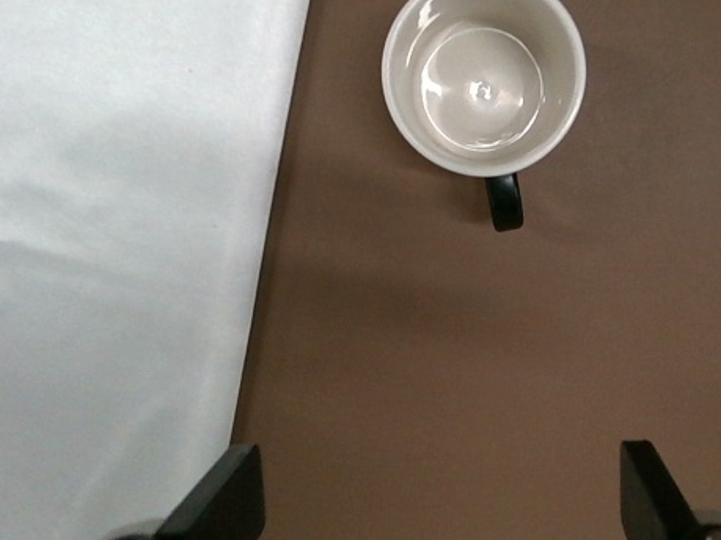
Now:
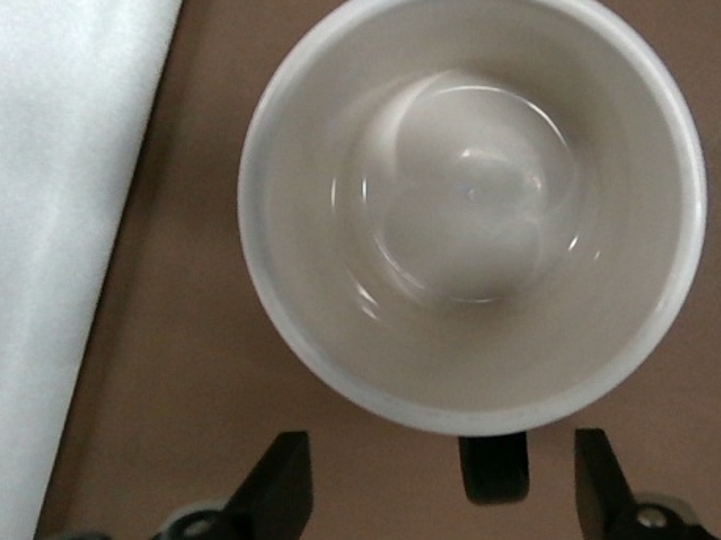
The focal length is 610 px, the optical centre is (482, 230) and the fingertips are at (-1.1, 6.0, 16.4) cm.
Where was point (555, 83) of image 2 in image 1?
[520, 23]
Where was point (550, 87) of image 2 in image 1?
[518, 25]
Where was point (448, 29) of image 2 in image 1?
out of view
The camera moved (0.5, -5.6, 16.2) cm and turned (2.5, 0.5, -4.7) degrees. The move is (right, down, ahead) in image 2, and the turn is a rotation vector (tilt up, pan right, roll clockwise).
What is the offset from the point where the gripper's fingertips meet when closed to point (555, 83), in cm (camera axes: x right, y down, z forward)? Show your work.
In image 1: (520, 23)
Lens distortion: small, but the shift is too small to rely on once the turn is undone
Depth by eye ≈ 18.1 cm
Right of the camera = (x − centre x) × depth / focal length = (555 − 482) × 18.1 / 610 = 2.2 cm
Down from the camera = (y − centre y) × depth / focal length = (83 − 230) × 18.1 / 610 = -4.4 cm
Offset = (right, down, depth) − fingertips = (2.2, -4.4, 18.1) − (-1.1, 6.0, 16.4) = (3.3, -10.4, 1.7) cm
Is that point where the fingertips would close? no
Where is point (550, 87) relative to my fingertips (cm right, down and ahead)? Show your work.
In image 1: (518, 25)
Lens distortion: small, but the shift is too small to rely on once the turn is undone
Depth by eye ≈ 18.6 cm
Right of the camera = (x − centre x) × depth / focal length = (550 − 482) × 18.6 / 610 = 2.1 cm
Down from the camera = (y − centre y) × depth / focal length = (87 − 230) × 18.6 / 610 = -4.4 cm
Offset = (right, down, depth) − fingertips = (2.1, -4.4, 18.6) − (-1.1, 6.0, 16.4) = (3.2, -10.4, 2.2) cm
Is that point where the fingertips would close? no
